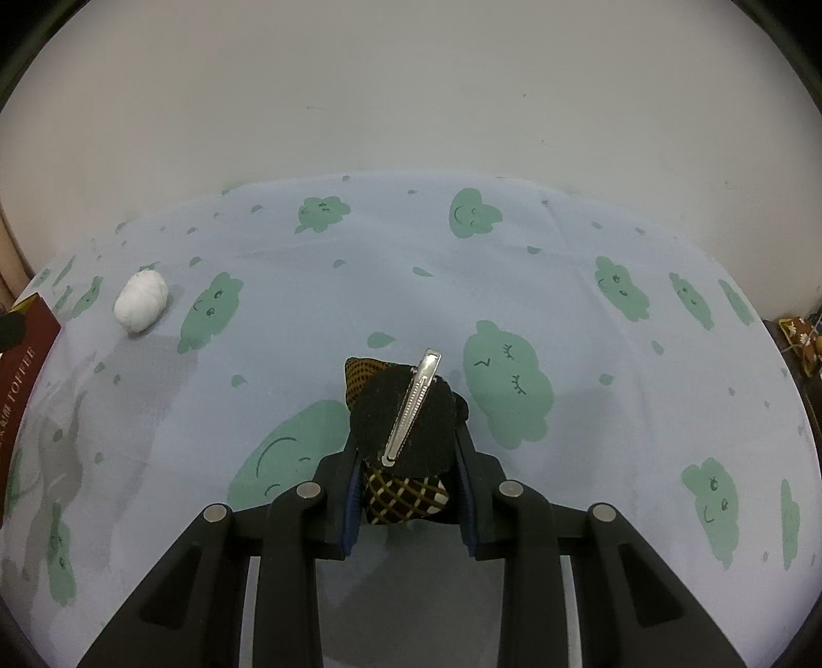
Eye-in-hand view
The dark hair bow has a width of 31mm.
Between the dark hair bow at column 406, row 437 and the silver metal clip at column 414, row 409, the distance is 9mm.
